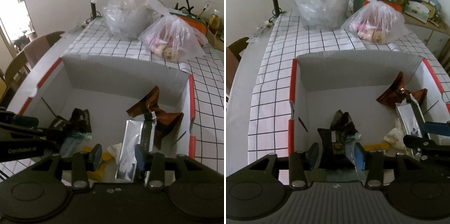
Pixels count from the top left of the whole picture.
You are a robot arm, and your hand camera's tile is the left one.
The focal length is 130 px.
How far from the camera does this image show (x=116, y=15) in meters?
0.392

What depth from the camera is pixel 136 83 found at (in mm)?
260

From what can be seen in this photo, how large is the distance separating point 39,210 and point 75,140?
0.723ft

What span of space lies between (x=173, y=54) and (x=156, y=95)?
0.763ft

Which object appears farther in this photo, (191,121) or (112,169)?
(112,169)

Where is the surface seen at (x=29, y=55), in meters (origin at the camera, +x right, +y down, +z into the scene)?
(-0.471, -0.325, 0.569)

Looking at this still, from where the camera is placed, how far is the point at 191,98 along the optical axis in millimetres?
169

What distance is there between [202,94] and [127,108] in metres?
0.223

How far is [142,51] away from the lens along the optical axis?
402 millimetres

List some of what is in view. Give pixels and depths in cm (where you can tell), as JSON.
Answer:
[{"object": "tabletop", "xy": [212, 96], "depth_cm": 28.5}, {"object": "pink plastic bag", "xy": [171, 39], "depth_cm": 32.1}, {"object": "yellow packet", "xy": [98, 169]}]

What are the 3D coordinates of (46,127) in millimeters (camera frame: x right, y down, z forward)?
(-150, 35, 266)

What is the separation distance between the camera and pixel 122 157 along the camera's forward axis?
0.178 m

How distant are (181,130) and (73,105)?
0.249 m

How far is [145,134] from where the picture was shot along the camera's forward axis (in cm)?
18.5

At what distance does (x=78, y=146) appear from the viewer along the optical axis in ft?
0.833

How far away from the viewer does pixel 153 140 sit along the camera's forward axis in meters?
0.178

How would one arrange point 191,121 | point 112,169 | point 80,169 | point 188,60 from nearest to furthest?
point 80,169, point 191,121, point 112,169, point 188,60
